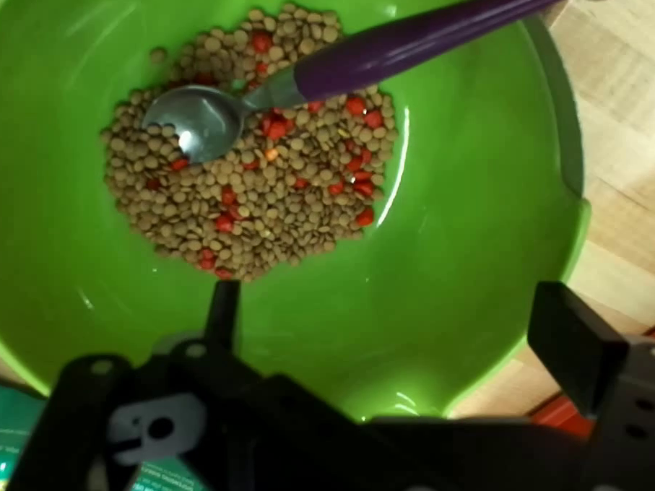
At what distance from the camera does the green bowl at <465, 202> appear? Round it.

about 21 centimeters

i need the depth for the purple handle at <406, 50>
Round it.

about 12 centimeters

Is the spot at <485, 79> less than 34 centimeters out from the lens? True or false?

true

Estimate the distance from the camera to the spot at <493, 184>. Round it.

about 20 centimeters

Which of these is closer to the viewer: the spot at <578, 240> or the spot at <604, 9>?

the spot at <578, 240>

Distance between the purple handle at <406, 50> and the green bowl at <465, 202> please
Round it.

about 10 centimeters

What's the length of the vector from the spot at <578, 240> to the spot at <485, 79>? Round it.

about 6 centimeters

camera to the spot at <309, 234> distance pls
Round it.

about 24 centimeters

